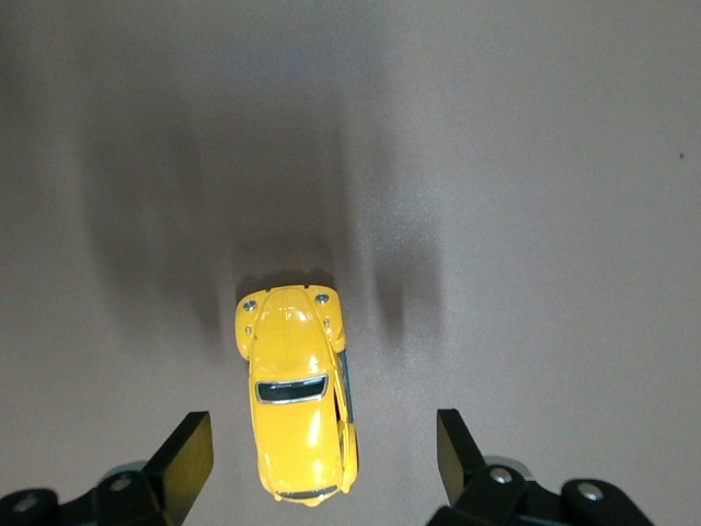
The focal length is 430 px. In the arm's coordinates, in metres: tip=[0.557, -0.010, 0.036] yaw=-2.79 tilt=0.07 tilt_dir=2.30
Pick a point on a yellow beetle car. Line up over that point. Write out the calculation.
Yellow beetle car: pixel (290, 334)
Going straight down, the gripper lands at: (325, 419)
Offset right in the image ≈ -0.013 m
Offset up in the image ≈ 0.032 m
Image right, in the arm's axes = (cos(yaw), sin(yaw)) = (cos(-2.79), sin(-2.79)) = (-0.939, -0.344)
Image up, in the arm's axes = (-sin(yaw), cos(yaw)) = (0.344, -0.939)
Move = offset right × image right + offset up × image up = -0.013 × (-0.939, -0.344) + 0.032 × (0.344, -0.939) = (0.023, -0.026) m
Target = tip + move = (0.557, -0.010) + (0.023, -0.026) = (0.580, -0.036) m
Distance to move = √(0.023² + (-0.026)²) = 0.035 m
Lined up before moving (within 0.02 m)? 0.035 ≥ 0.02, so no
